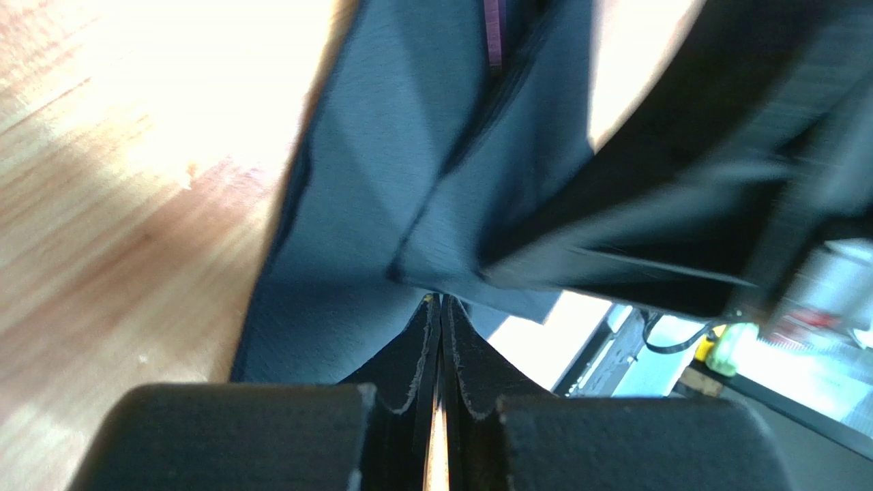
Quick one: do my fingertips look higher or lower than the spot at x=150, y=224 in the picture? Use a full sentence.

In the picture, the fingertips appear lower than the spot at x=150, y=224.

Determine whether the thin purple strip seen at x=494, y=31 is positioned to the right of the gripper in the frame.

Yes

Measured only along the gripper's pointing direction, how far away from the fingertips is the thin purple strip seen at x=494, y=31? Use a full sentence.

Projected onto the approach axis, the distance from the fingertips to the thin purple strip seen at x=494, y=31 comes to 49 mm.

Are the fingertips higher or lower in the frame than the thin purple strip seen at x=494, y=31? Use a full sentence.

In the frame, the fingertips appear lower than the thin purple strip seen at x=494, y=31.

